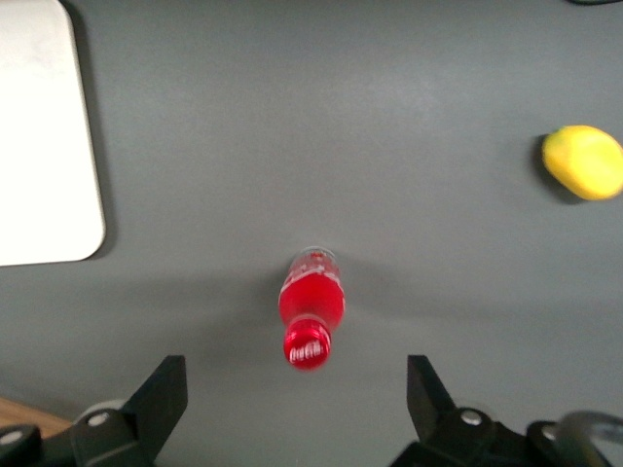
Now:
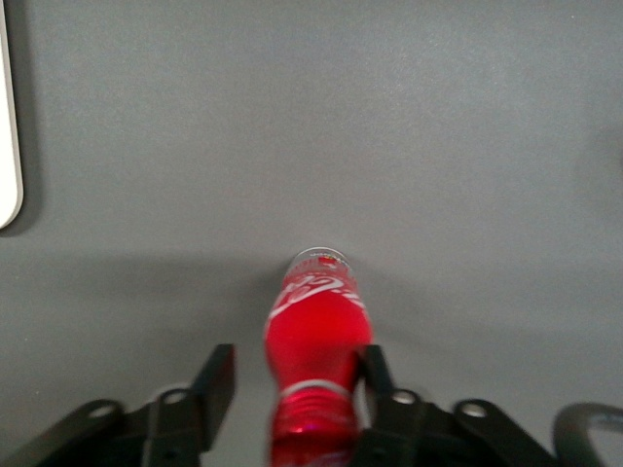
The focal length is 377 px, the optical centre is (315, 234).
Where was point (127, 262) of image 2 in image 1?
[178, 269]
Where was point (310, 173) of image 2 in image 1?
[300, 195]
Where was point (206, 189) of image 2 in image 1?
[229, 213]
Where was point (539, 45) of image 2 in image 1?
[453, 90]
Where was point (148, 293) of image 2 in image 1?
[194, 290]
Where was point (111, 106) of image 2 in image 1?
[159, 163]
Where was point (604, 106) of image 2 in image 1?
[505, 128]
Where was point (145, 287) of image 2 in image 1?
[192, 286]
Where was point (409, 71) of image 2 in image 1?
[362, 118]
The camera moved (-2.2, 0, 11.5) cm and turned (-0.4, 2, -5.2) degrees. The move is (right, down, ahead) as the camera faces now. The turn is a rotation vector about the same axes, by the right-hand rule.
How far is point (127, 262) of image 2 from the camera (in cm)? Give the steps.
Match in image 1: (178, 269)
Lens distortion: small
With the camera's turn undone = (178, 269) rotated by (0.4, -2, 5.2) degrees = (160, 253)
Shift in x = 160 - 127 = 33 px
Pixels from centre = 160 - 315 = -155 px
Depth = (focal length × move right - pixels from centre × move ahead) / shift = (377 × (-2.2) - (-155) × 11.5) / 33 = (-829.4 - (-1782.5)) / 33 = 953.1 / 33 = 28.9 cm
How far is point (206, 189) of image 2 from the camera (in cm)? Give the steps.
Match in image 1: (229, 213)
Lens distortion: small
With the camera's turn undone = (229, 213) rotated by (0.4, -2, 5.2) degrees = (217, 202)
Shift in y = 202 - 189 = 13 px
Pixels from centre = 202 - 234 = -32 px
Depth = (focal length × move down - pixels from centre × move ahead) / shift = (377 × 0 - (-32) × 11.5) / 13 = (0 - (-368)) / 13 = 368 / 13 = 28.3 cm
